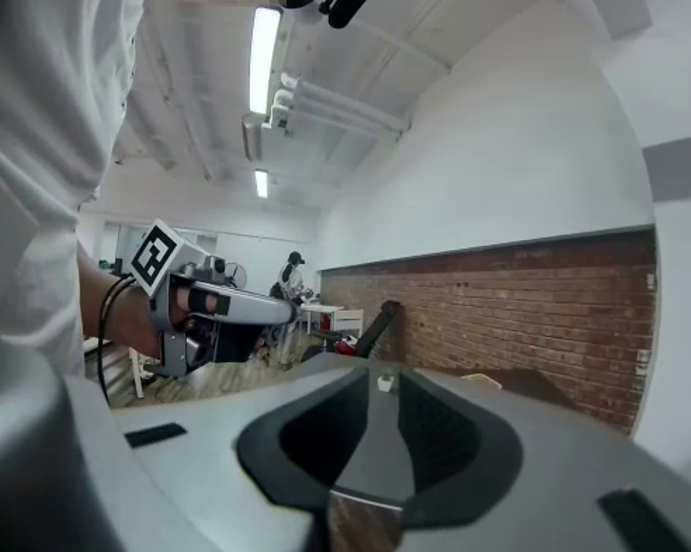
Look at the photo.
- Let me know the depth of point column 481, row 243. Round it.
- 105 cm
- Find the depth of point column 246, row 268. Round it.
- 482 cm
- how far behind point column 527, row 367, depth-wise, is point column 360, row 167? Round it.
- 223 cm
